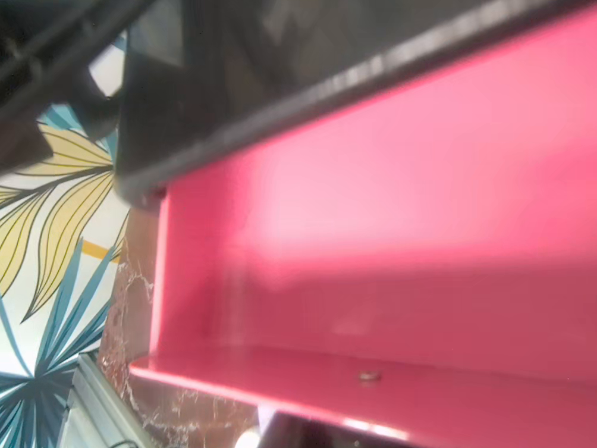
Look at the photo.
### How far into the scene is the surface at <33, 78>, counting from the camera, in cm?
10.8

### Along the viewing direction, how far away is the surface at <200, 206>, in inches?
6.0

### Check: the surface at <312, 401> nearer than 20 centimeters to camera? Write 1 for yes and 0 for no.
1

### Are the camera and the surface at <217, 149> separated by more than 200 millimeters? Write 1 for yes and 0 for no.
0

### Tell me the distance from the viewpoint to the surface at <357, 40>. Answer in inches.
2.7

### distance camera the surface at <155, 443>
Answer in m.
0.488

